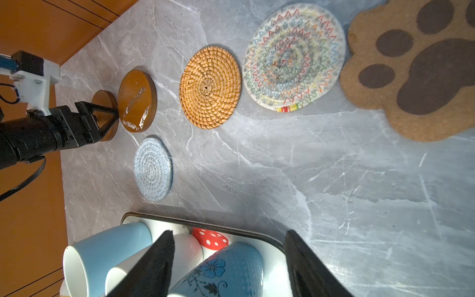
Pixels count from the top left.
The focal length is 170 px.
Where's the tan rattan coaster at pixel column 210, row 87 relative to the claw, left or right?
left
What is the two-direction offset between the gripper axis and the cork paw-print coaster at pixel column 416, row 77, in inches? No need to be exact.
right 6 inches / up 3 inches
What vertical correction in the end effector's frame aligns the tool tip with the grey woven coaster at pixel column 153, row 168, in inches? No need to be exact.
down 3 inches
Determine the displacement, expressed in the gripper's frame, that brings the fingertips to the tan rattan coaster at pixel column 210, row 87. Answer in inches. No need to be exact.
left 1 inch / up 2 inches / forward 7 inches
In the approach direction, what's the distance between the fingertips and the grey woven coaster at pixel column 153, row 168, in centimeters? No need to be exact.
19 centimeters
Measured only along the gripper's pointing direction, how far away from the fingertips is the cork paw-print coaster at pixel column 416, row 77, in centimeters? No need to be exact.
8 centimeters
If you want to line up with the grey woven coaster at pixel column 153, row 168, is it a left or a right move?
left
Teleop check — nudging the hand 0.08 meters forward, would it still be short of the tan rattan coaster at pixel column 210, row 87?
yes
